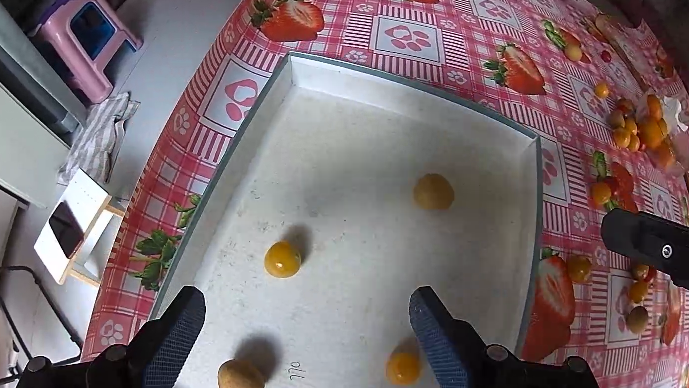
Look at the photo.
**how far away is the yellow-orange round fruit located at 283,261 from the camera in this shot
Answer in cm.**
Approximately 17.8 cm

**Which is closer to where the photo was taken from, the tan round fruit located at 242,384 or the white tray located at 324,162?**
The tan round fruit

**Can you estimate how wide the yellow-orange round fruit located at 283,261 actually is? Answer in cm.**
Approximately 2.2 cm

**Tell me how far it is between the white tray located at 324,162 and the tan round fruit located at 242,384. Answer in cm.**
Approximately 15.4 cm

